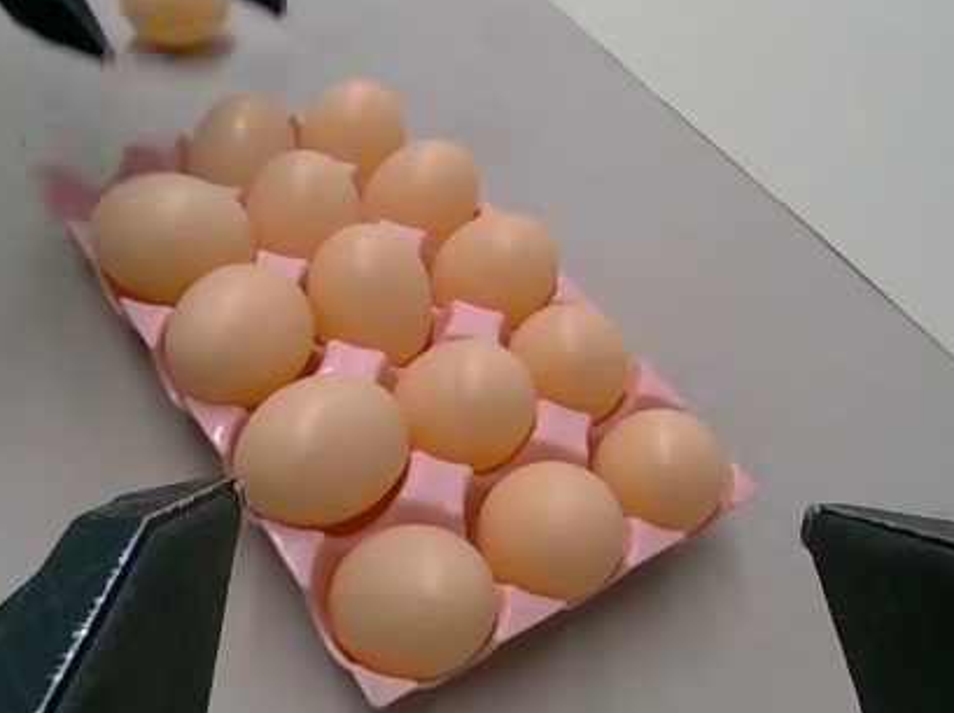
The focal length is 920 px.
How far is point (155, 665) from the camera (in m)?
0.072
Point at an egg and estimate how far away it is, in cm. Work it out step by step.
Pixel: (414, 597)
Edges: (341, 566), (487, 639)
Apparent size = √((487 − 341)² + (639 − 566)²) = 163 px
True size ≈ 4.1 cm
Depth = focal length × true size / apparent size = 920 × 4.1 / 163 = 23.1 cm
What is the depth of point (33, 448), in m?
0.276
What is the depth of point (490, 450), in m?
0.264
